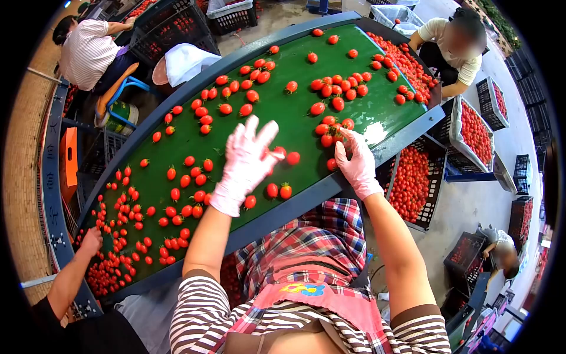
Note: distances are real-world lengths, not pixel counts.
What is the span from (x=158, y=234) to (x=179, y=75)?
0.748 metres

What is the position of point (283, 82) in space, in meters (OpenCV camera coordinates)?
(0.005, -0.276, 0.438)

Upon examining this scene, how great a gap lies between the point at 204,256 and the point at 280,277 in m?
0.167

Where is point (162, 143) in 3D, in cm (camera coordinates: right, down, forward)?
(-36.1, -12.5, 45.6)

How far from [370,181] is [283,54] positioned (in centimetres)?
42.3

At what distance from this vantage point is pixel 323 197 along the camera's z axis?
1.283 feet

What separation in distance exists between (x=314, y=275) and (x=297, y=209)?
0.150 m

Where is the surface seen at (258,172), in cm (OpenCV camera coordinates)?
(-4.6, -2.4, 35.7)

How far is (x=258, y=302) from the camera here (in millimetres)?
229

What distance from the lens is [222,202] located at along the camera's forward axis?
0.328 meters

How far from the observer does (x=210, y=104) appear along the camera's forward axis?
45.2cm

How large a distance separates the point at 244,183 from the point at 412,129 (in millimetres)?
457

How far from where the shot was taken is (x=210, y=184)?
443 mm

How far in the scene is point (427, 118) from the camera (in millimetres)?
372

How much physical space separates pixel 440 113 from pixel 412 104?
0.342ft

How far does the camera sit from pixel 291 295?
0.726ft

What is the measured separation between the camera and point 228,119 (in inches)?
17.61

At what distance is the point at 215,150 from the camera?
44.5 cm
